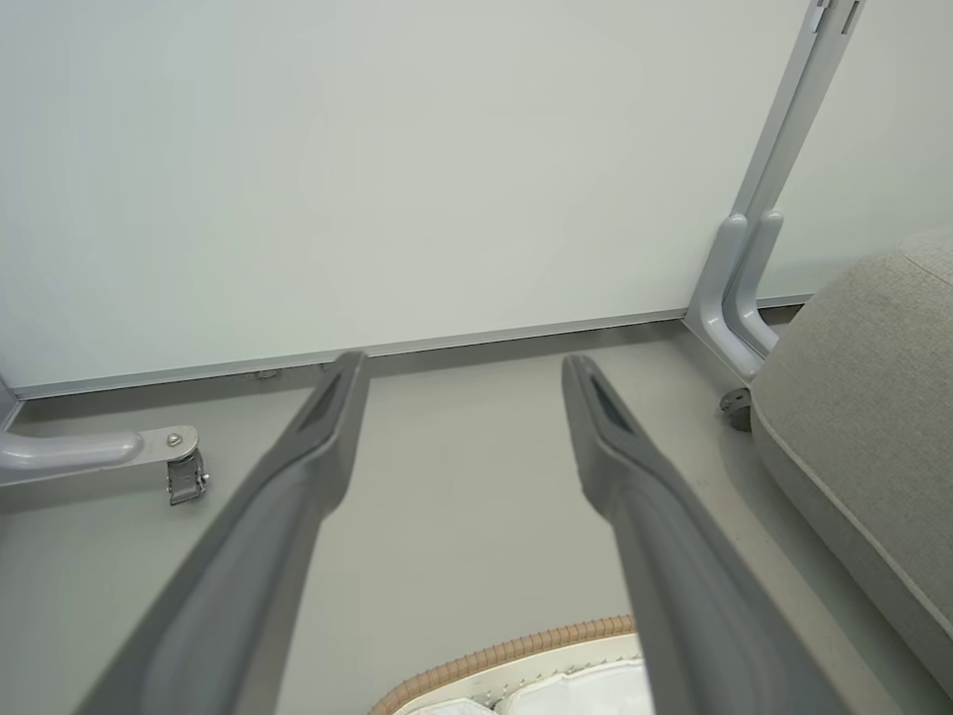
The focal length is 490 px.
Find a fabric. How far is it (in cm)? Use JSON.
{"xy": [920, 383], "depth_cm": 37.1}
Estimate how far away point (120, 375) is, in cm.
57.8
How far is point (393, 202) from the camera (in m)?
0.528
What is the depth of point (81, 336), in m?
0.533
